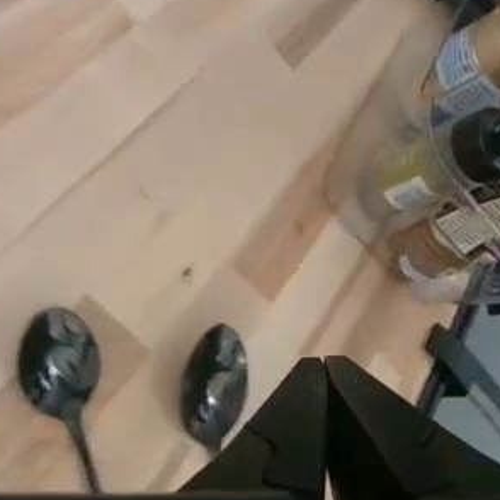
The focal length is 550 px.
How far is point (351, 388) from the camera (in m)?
0.089
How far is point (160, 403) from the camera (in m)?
0.301
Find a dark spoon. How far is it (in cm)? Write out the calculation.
Location: (216, 371)
Edges: (209, 447), (221, 325)
Size in the image = √((221 − 209)² + (447 − 325)²) = 123 px
Real size ≈ 7.0 cm
Depth = focal length × real size / size in the image = 550 × 7.0 / 123 = 31.3 cm
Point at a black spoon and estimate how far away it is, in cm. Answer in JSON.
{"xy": [58, 349], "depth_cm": 25.5}
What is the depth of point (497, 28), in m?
0.371
